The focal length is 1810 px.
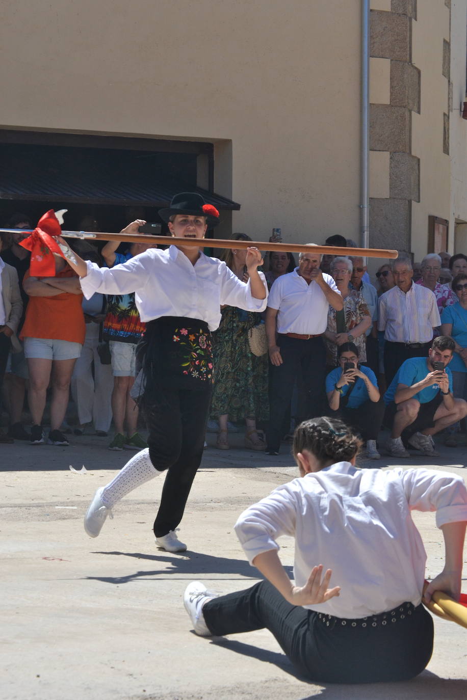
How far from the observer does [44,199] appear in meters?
16.5

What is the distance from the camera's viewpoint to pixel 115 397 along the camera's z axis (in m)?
15.3

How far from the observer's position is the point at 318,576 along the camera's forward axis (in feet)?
15.7

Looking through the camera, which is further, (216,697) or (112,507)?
(112,507)

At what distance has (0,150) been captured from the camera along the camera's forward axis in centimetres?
1768

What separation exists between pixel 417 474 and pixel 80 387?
435 inches

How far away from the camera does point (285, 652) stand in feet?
18.8

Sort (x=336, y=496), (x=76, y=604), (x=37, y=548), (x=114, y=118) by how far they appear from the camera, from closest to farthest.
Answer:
1. (x=336, y=496)
2. (x=76, y=604)
3. (x=37, y=548)
4. (x=114, y=118)

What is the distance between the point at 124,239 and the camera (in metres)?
8.77

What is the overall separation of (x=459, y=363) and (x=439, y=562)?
28.3 ft

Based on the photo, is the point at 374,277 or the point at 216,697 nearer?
the point at 216,697

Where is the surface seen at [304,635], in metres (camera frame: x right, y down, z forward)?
(0.21, 0.86, 5.46)

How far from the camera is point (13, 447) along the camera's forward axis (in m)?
14.8

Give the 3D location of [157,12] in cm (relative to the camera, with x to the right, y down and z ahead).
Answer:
(-74, -329, 1765)

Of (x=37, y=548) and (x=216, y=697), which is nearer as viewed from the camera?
(x=216, y=697)

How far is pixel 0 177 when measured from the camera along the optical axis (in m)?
17.1

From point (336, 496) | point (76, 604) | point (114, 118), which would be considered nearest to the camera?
point (336, 496)

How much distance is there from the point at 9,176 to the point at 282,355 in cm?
343

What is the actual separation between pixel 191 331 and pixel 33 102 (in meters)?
8.54

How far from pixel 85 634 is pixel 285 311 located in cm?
967

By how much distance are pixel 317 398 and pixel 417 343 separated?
1356 mm

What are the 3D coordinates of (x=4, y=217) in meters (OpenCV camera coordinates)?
(-2.25, -1.30, 17.85)

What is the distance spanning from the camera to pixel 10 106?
17099 mm
